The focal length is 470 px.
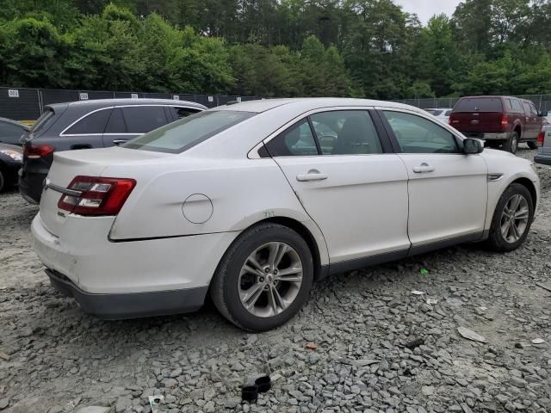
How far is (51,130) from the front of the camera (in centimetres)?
639

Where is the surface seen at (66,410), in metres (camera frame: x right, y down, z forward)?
(-1.10, 1.08, 2.46)

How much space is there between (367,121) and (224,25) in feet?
246

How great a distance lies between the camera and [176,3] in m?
62.5

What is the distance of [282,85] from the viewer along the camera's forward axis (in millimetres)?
44000

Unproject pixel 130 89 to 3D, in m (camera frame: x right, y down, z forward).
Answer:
(-8.95, -7.25, 28.84)

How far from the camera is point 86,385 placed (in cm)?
267

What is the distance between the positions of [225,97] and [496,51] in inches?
2168

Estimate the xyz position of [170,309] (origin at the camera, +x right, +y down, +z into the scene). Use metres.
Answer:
(-0.64, 0.62, 2.82)

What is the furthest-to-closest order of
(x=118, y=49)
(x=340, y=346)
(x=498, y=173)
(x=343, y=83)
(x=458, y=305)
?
(x=343, y=83) → (x=118, y=49) → (x=498, y=173) → (x=458, y=305) → (x=340, y=346)

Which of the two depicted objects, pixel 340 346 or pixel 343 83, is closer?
pixel 340 346

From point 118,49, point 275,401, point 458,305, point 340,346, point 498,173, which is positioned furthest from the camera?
point 118,49

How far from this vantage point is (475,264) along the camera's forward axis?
4609 millimetres

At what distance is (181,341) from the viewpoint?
3.14m

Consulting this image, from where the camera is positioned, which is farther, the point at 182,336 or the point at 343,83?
the point at 343,83

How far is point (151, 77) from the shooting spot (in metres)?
29.9

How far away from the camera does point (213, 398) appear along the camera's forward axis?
8.41 ft

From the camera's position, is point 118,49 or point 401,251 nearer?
point 401,251

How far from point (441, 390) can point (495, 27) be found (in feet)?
260

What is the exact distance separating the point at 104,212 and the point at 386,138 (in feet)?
7.72

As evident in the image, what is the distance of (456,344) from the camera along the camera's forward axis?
3.12m

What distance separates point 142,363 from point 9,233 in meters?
3.96

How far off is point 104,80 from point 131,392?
27929 millimetres
